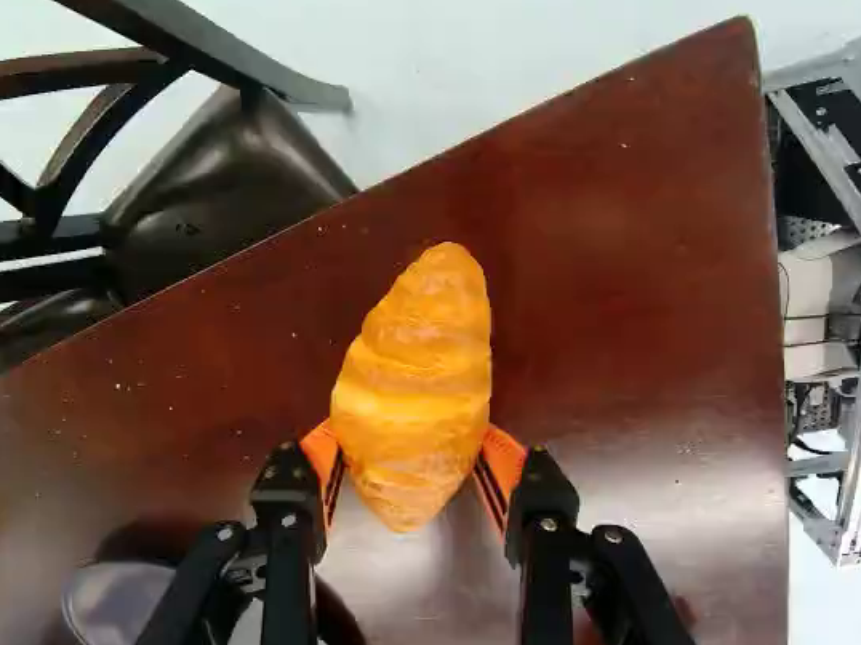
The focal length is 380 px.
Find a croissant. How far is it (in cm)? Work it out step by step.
Pixel: (410, 400)
Edge pixels: (335, 386), (490, 386)
Size in pixels = 490 − 335 = 155 px
Physical size ≈ 6.0 cm
Distance = focal length × physical size ÷ size in pixels = 380 × 6.0 ÷ 155 = 14.7 cm
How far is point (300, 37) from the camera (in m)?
0.702
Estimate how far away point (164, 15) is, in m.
0.295
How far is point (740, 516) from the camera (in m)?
0.183
